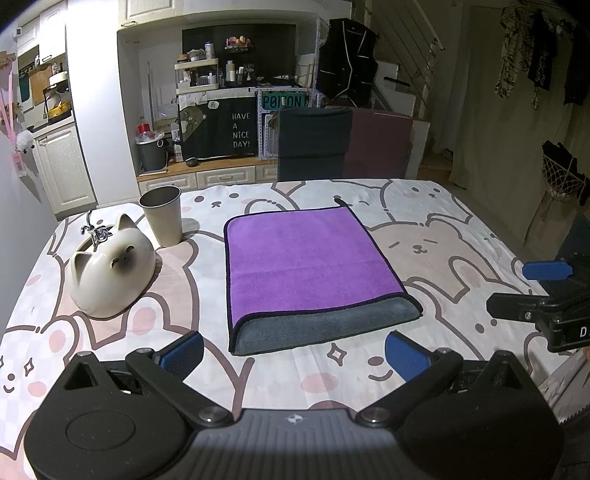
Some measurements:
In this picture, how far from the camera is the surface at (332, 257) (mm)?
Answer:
508 mm.
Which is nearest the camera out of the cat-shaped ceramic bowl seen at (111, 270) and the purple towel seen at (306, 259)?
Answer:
The cat-shaped ceramic bowl.
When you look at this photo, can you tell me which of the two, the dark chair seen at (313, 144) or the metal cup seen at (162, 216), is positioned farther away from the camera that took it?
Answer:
The dark chair.
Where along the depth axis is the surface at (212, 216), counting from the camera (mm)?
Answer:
595 mm.
